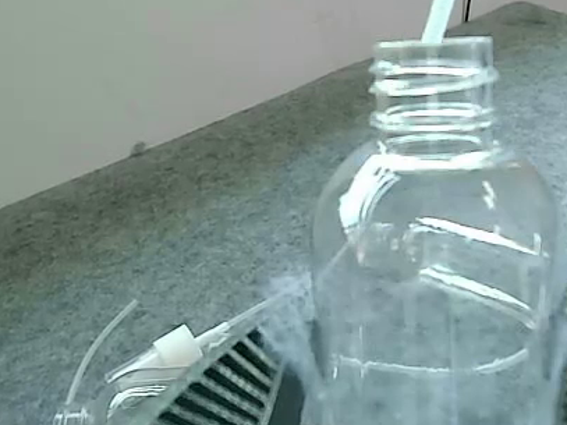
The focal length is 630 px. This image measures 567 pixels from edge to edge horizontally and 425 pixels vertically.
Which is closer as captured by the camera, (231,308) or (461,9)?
(231,308)

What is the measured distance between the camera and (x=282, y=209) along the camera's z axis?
1.343ft

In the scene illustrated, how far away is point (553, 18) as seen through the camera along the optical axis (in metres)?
0.645

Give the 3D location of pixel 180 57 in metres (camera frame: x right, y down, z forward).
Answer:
(-0.081, -0.123, 0.510)

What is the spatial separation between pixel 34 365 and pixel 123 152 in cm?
22.3

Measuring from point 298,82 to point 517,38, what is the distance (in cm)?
22.9

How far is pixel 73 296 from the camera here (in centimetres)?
36.9

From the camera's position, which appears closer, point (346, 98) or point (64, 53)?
point (64, 53)

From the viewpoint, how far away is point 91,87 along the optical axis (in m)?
0.481

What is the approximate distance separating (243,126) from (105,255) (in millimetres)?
177

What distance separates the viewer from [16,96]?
455 millimetres

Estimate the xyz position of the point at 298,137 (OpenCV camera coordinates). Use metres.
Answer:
(0.012, -0.059, 0.494)

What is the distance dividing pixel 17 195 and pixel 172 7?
18.0 cm

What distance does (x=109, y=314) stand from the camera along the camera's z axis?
35.0 cm

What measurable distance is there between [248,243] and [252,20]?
23.5cm

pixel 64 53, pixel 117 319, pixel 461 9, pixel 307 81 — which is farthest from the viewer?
pixel 461 9

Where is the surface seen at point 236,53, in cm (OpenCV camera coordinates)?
(-4.0, -13.4, 53.6)

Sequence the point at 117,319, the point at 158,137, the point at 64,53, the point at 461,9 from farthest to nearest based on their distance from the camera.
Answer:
the point at 461,9, the point at 158,137, the point at 64,53, the point at 117,319

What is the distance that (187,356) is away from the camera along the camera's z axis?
28.7 centimetres

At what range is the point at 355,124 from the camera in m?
0.499

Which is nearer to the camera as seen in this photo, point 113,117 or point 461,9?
point 113,117

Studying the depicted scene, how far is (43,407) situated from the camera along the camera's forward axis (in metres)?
0.300

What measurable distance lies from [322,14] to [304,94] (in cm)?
7.6
